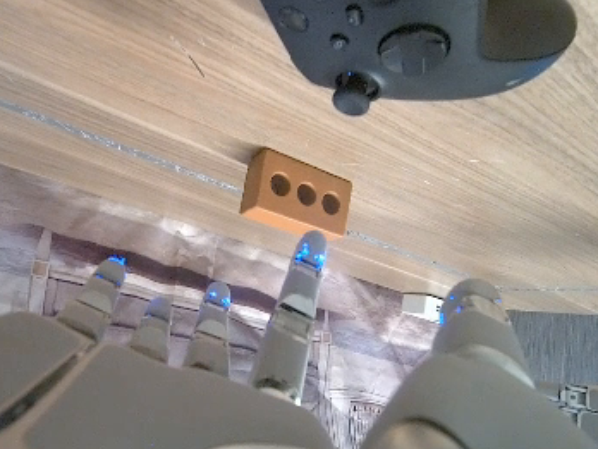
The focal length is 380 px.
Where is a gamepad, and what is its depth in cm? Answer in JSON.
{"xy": [409, 18], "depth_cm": 12.4}
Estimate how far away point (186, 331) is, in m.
0.67
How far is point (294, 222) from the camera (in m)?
0.36
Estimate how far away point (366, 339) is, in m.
0.90
